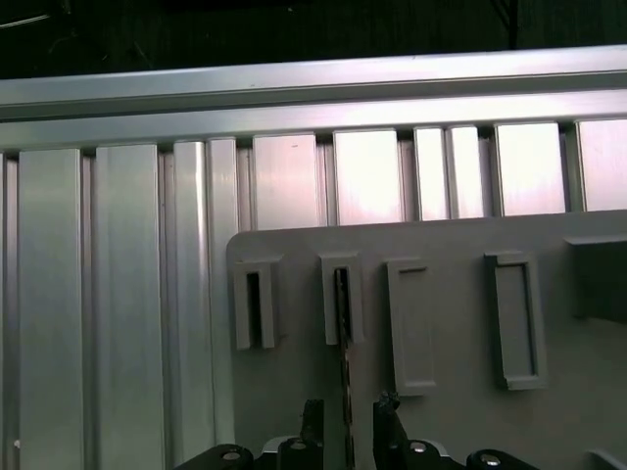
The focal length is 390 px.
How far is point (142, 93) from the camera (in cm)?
18.8
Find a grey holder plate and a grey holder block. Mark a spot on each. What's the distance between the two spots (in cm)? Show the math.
Grey holder plate: at (468, 307), depth ≈ 17.8 cm
Grey holder block: at (519, 347), depth ≈ 16.8 cm
Difference across the image ≈ 2.4 cm
Depth difference = 17.8 - 16.8 = 1.0 cm
Straight-line distance = sqrt(difference across the image^2 + depth difference^2) = sqrt(2.4^2 + 1.0^2) = 2.6 cm
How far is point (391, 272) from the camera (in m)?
0.17
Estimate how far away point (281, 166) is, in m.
0.19
